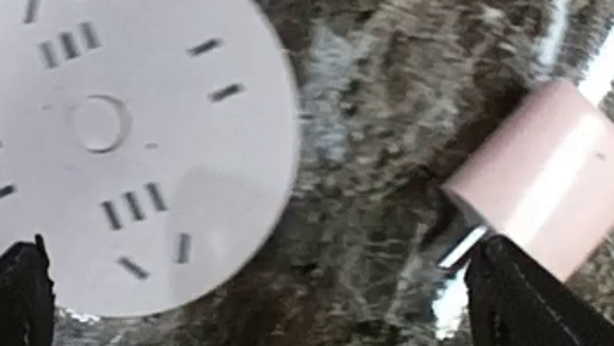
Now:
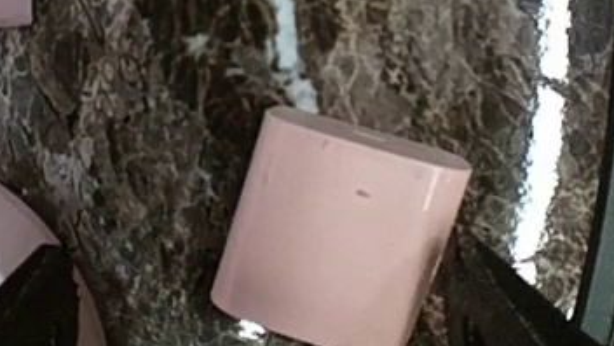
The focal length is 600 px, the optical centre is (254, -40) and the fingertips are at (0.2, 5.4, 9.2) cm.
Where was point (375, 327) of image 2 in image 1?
[562, 257]
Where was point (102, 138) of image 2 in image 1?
[383, 42]
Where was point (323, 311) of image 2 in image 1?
[536, 233]
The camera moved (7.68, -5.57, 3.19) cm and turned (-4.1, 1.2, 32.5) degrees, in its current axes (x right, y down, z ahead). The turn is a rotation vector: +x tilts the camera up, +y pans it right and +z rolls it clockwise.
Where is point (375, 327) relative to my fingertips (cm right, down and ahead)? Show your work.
Same point in image 1: (562, 257)
Lens distortion: too large to triangulate
Estimated depth ≈ 9.7 cm
Right of the camera ≈ 2.3 cm
Down from the camera ≈ 6.9 cm
From the fingertips = (right, down, depth) - fingertips = (2.3, 6.9, 9.7) - (0.2, 5.4, 9.2) = (2.1, 1.5, 0.5) cm
Between the fingers? maybe
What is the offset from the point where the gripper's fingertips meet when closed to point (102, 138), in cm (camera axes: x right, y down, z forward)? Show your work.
Same point in image 1: (383, 42)
Lens distortion: large, but it mostly cancels out here
With the camera's turn undone = (383, 42) rotated by (4.1, -1.2, -32.5) degrees = (382, -77)
Disparity in x = 382 - 102 = 280 px
Pixels from centre = 382 - 254 = 128 px
Depth = (focal length × move right - pixels from centre × move ahead) / disparity = (600 × 7.68 - 128 × 3.19) / 280 = (4608 - 408.32) / 280 = 4199.68 / 280 = 15.0 cm
Right of the camera ≈ -4.0 cm
Down from the camera ≈ 4.7 cm
From the fingertips = (right, down, depth) - fingertips = (-4.0, 4.7, 15.0) - (0.2, 5.4, 9.2) = (-4.2, -0.7, 5.8) cm
Between the fingers? no
